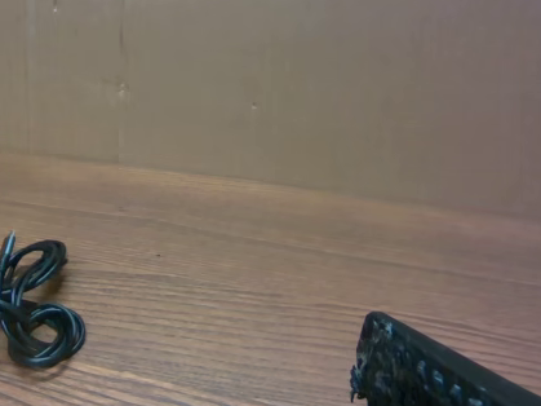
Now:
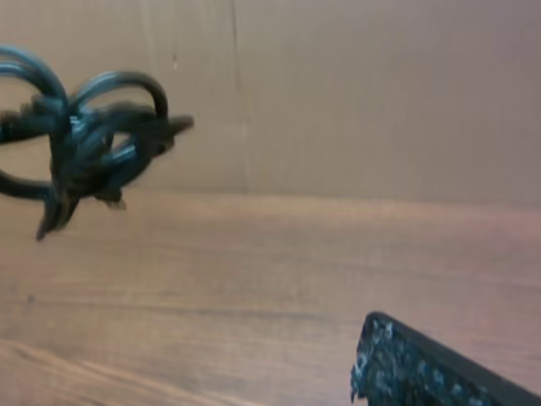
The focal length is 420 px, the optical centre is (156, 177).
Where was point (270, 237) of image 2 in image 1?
[136, 204]
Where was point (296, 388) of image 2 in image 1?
[141, 348]
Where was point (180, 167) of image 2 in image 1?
[49, 128]
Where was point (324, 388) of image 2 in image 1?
[172, 348]
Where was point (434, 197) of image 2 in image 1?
[295, 182]
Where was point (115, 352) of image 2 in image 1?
out of view
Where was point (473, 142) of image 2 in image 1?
[332, 131]
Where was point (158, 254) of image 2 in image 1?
[7, 211]
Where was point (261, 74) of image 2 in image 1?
[146, 34]
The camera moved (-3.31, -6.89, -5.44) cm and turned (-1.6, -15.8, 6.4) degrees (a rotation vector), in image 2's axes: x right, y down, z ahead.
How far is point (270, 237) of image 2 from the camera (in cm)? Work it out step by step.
Same point in image 1: (136, 204)
Lens distortion: small
Without the rotation = (136, 204) rotated by (1.6, 15.8, -6.4) degrees = (256, 188)
Shift in y = 188 - 237 = -49 px
Pixels from centre = 188 - 177 = 11 px
Depth = (focal length * move down - pixels from centre * move ahead) / shift = (420 * (-6.89) - 11 * (-5.44)) / (-49) = (-2893.8 - (-59.84)) / (-49) = -2833.96 / (-49) = 57.8 cm
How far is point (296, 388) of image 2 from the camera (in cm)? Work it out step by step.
Same point in image 1: (141, 348)
Lens distortion: small
Without the rotation = (141, 348) rotated by (1.6, 15.8, -6.4) degrees = (277, 334)
Shift in y = 334 - 388 = -54 px
Pixels from centre = 334 - 177 = 157 px
Depth = (focal length * move down - pixels from centre * move ahead) / shift = (420 * (-6.89) - 157 * (-5.44)) / (-54) = (-2893.8 - (-854.08)) / (-54) = -2039.72 / (-54) = 37.8 cm
